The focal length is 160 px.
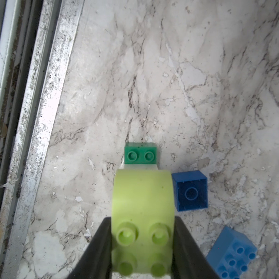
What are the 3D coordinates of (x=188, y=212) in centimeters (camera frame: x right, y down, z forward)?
(5.9, 8.0, 18.8)

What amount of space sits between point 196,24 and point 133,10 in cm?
6.3

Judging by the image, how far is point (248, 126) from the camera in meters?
0.174

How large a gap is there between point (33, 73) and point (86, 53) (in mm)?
67

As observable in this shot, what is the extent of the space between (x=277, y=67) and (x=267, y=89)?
0.022 metres

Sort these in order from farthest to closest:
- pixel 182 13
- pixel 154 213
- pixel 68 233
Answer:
pixel 68 233
pixel 182 13
pixel 154 213

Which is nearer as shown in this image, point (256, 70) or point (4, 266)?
point (256, 70)

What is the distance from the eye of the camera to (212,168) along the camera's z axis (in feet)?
0.589

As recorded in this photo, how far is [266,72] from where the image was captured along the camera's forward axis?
0.165 metres

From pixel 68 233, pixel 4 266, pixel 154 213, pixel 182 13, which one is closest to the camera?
pixel 154 213

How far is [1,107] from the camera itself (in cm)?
15.7

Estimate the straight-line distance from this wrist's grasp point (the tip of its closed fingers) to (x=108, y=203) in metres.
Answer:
0.094

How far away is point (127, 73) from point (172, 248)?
142mm

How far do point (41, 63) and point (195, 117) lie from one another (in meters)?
0.177

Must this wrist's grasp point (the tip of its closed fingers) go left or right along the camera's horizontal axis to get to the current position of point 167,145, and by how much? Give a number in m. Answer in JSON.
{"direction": "right", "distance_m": 0.031}

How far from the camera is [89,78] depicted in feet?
0.518

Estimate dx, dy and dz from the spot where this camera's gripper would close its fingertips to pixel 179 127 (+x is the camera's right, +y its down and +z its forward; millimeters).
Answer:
(44, -62, 75)

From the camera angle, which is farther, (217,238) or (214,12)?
(217,238)

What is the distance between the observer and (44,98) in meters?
0.176

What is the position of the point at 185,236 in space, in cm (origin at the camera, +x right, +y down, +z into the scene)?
(2.2, 4.3, 7.6)

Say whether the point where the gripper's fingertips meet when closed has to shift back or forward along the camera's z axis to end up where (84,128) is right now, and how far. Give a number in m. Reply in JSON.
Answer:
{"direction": "forward", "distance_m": 0.070}

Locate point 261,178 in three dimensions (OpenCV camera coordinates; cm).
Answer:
(14.3, 4.3, 18.5)

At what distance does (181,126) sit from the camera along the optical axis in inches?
6.69

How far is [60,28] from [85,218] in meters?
0.198

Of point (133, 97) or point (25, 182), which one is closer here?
point (133, 97)

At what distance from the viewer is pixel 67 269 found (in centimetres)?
19.3

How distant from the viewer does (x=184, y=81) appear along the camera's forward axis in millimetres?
162
